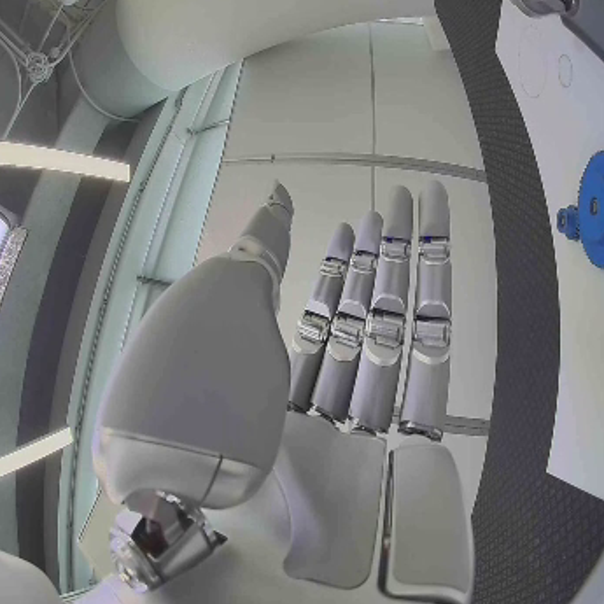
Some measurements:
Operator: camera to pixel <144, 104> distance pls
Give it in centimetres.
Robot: 130.8 centimetres.
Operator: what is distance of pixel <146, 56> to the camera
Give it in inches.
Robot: About 36.8 inches from the camera.
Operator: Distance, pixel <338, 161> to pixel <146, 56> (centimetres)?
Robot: Best guess: 131.6 centimetres.
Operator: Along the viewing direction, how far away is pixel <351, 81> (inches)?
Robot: About 41.6 inches.
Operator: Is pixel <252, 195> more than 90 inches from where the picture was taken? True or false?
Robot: false
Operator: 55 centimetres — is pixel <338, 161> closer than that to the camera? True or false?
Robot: false
